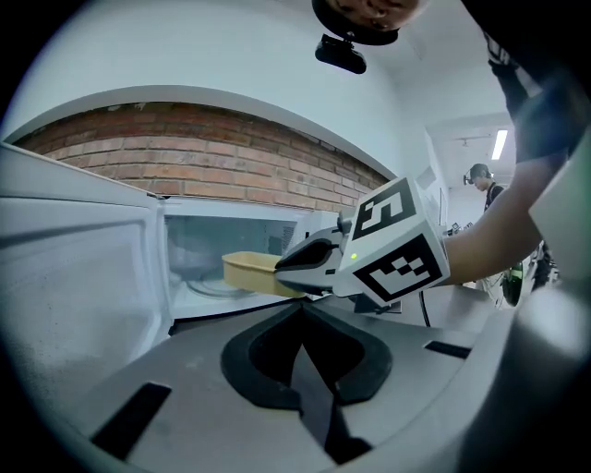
Please report the distance between the lens and the point at (x=317, y=191). [inches] Digits only.
27.6
Of the two, the point at (x=190, y=123) and the container at (x=247, y=271), which one is farther back?
point at (x=190, y=123)
Any idea how far the container at (x=247, y=271) is from the point at (x=190, y=123) in inches? Digits only.
24.1
Report the depth value at the point at (x=271, y=161). [inches] Digits only.
22.1
At what distance from the camera does the point at (x=199, y=136) appear in inches? Digits only.
15.7
How far off is the point at (x=235, y=162) from whoever took this picture in inches? Digits only.
19.2
The point at (x=172, y=224) — depth in inches? Digits only.
11.6
For this image, determine the depth of the point at (x=276, y=243). [inches] Digits only.
16.7
